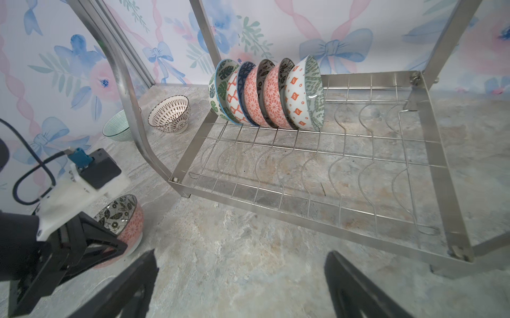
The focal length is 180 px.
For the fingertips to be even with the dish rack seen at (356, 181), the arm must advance 18 cm.
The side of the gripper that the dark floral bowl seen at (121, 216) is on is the left.
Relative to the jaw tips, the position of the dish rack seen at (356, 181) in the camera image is higher.
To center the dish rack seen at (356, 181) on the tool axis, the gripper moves 19 cm to the right and 7 cm down.
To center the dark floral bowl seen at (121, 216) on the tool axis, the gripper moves 22 cm to the left and 16 cm down.
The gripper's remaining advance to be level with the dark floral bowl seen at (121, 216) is 20 cm.
